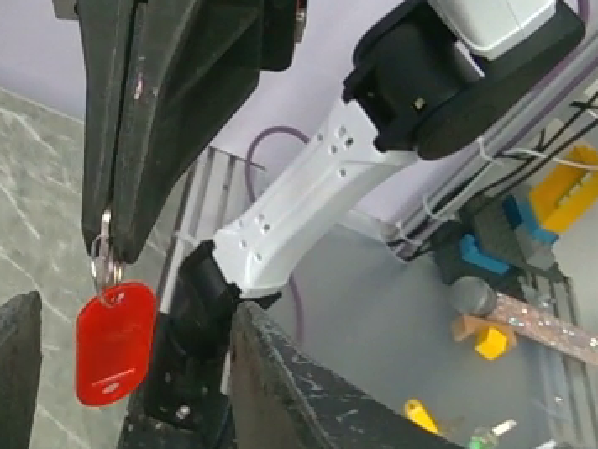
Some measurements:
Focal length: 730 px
1. Depth-wise, which is further back, the spot at pixel (195, 438) or the spot at pixel (276, 93)? Return JSON.
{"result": "spot at pixel (276, 93)"}
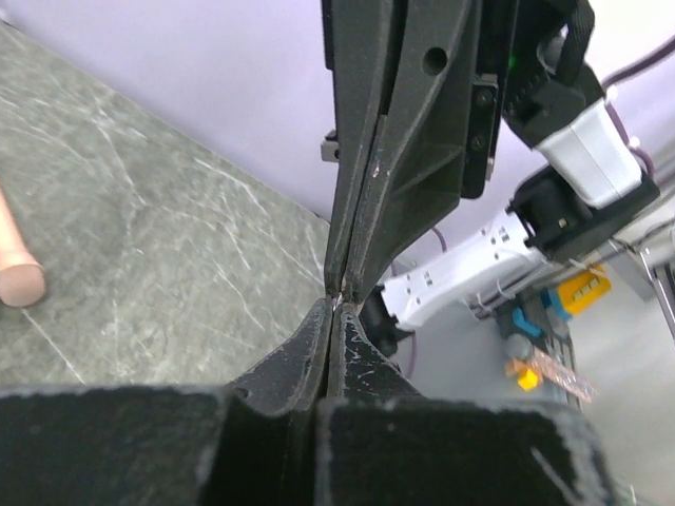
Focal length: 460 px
2. Depth-wise, which is further back, the spot at pixel (176, 149) or the spot at pixel (401, 75)? Return JSON.
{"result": "spot at pixel (176, 149)"}
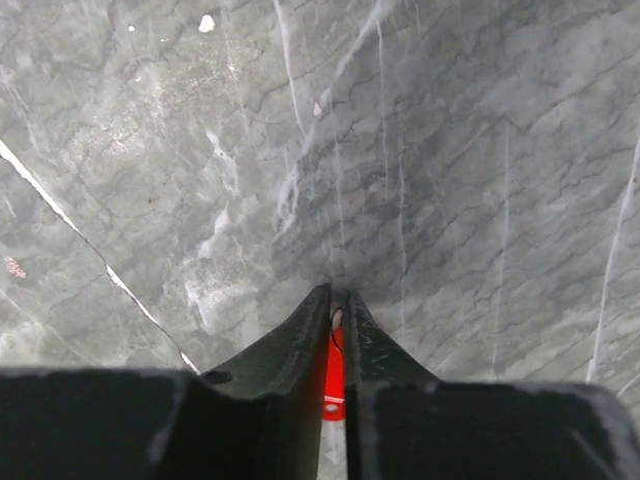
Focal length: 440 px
3. Depth-wise, which is further back, the spot at pixel (589, 324) or the spot at pixel (260, 358)? Return JSON.
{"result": "spot at pixel (589, 324)"}
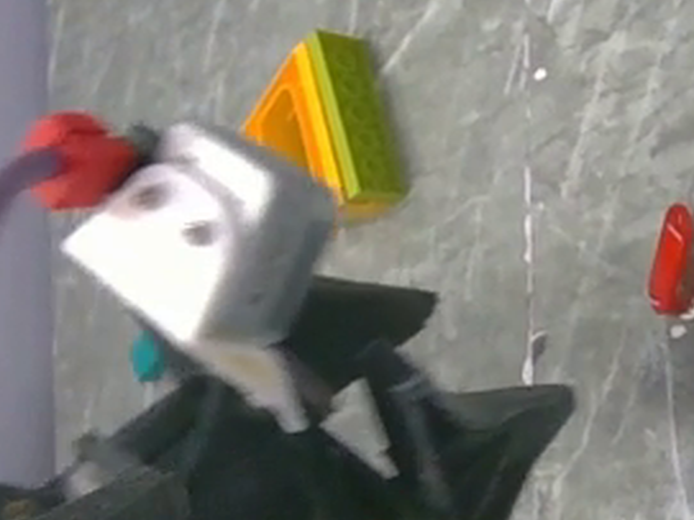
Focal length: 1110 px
4. Depth-wise, which is further back, the spot at pixel (459, 165) or the spot at pixel (679, 457)? Return JSON.
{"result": "spot at pixel (459, 165)"}
